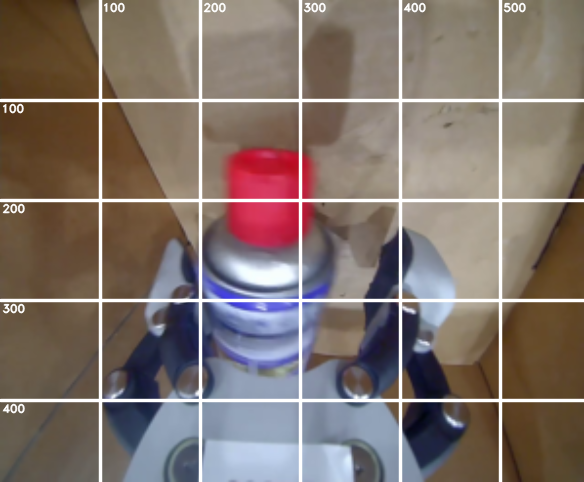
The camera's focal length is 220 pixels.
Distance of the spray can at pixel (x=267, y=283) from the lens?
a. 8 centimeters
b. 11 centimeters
a.
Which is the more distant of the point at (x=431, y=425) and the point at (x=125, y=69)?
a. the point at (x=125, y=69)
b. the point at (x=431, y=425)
a.
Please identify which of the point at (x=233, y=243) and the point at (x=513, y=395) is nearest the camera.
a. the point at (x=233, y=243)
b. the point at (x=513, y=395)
a.
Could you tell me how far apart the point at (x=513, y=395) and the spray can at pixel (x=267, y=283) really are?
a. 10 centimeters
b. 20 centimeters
b.
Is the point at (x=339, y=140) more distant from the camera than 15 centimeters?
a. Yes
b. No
b.
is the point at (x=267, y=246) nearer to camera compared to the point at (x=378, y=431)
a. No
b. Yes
a.
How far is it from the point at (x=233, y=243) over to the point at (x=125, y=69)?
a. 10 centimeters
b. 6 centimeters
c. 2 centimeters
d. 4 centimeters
a.
